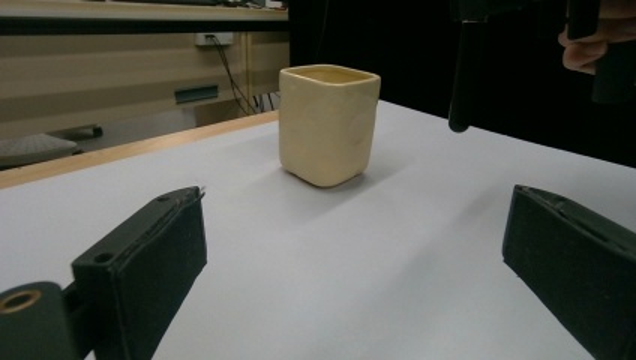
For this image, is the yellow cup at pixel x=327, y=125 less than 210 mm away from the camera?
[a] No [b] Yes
a
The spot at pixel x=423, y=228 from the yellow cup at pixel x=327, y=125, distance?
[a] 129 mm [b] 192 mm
a
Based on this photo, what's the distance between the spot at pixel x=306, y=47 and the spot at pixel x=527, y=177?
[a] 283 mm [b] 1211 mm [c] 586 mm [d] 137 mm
b
